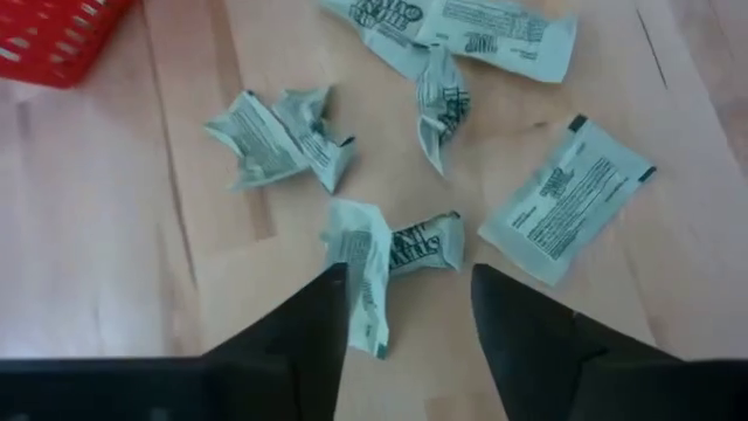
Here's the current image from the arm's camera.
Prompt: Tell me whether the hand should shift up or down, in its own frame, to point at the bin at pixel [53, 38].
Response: up

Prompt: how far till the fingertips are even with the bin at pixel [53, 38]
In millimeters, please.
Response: 90 mm

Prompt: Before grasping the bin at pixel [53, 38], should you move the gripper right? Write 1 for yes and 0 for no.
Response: 0

